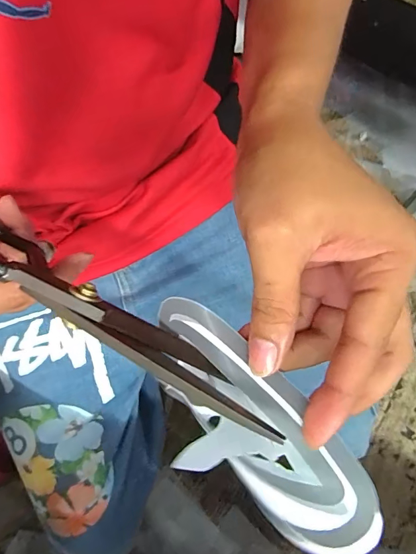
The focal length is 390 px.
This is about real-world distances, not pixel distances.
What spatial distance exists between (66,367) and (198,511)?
2.487ft

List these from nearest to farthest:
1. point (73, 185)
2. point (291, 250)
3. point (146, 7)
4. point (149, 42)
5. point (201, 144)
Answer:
point (291, 250) < point (146, 7) < point (149, 42) < point (73, 185) < point (201, 144)

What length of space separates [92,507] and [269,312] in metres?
0.370

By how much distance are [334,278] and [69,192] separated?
0.717 feet

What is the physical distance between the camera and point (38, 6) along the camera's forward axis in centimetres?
18.3

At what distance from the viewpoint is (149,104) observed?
0.298 m

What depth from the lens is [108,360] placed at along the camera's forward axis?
0.406 m

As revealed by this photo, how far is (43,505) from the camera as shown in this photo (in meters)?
0.419

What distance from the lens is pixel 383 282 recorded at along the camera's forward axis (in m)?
0.156

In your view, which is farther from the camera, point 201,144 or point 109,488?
point 109,488

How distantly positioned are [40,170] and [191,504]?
949 millimetres

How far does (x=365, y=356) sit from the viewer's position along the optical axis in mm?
155

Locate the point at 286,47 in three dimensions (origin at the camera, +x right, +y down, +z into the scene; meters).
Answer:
(0.041, -0.120, 0.204)

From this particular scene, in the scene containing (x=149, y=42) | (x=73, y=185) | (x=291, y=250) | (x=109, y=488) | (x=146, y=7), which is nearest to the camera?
(x=291, y=250)

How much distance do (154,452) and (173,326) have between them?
14.67 inches

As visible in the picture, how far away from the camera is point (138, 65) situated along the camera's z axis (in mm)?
264

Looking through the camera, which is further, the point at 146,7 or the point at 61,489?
the point at 61,489

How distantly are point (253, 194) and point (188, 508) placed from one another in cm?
100.4

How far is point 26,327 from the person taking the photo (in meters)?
0.391

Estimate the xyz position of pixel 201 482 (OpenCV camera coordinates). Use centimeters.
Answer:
(-1.7, 52.1, 100.4)

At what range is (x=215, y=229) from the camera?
0.411m

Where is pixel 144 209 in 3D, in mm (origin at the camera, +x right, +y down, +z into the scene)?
(-60, -64, 367)

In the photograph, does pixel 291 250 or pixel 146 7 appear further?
pixel 146 7
